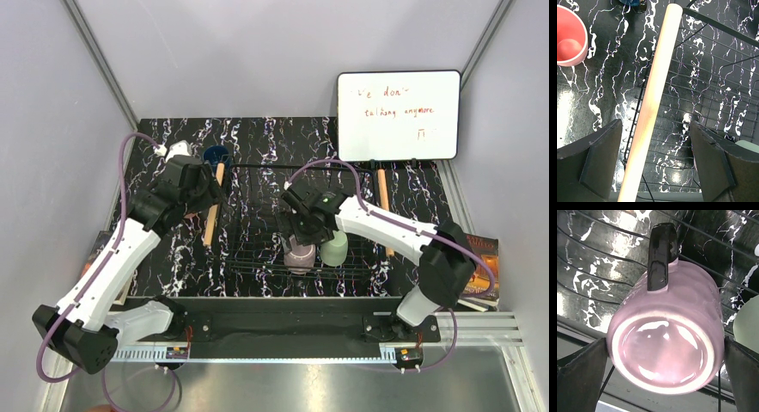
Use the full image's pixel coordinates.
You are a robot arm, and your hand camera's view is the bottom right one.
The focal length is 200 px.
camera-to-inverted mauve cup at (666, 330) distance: 12.5 cm
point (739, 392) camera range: 11.3 cm
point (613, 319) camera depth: 13.1 cm
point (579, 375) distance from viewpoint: 10.0 cm
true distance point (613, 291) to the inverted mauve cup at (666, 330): 14.2 cm
